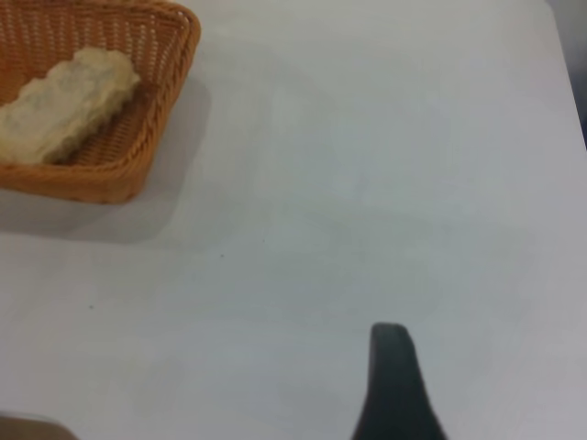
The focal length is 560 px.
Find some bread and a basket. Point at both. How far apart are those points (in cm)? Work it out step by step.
Bread: at (60, 109), depth ~ 45.3 cm
Basket: at (41, 31), depth ~ 51.4 cm
Offset in the image plane ~ 9.3 cm
Depth offset = 51.4 - 45.3 = 6.1 cm
Distance = sqrt(offset in the image plane**2 + depth offset**2) = sqrt(9.3**2 + 6.1**2) = 11.1 cm
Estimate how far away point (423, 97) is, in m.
0.572
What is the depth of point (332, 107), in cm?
55.4
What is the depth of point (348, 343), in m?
0.433
